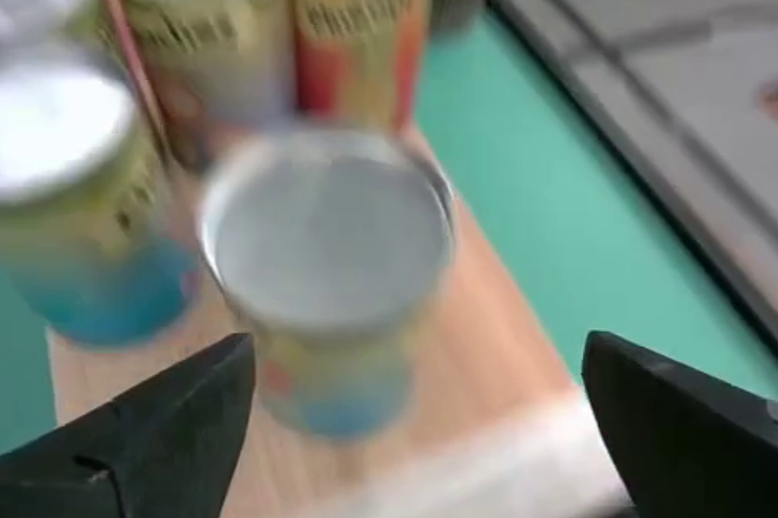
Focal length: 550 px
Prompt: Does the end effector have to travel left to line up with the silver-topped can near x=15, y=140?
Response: yes

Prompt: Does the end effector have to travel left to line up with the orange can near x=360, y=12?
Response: yes

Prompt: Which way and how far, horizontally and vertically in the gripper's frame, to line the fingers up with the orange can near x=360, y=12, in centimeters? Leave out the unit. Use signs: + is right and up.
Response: -1.9, 7.6

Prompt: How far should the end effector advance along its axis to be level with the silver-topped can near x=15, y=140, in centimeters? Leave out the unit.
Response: 5.7

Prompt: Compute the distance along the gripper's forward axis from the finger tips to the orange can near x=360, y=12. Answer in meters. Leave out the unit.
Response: 0.144

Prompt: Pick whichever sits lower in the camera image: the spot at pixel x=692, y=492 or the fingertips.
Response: the spot at pixel x=692, y=492

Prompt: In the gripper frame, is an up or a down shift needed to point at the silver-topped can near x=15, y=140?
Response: up

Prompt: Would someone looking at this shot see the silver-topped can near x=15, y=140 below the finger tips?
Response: no

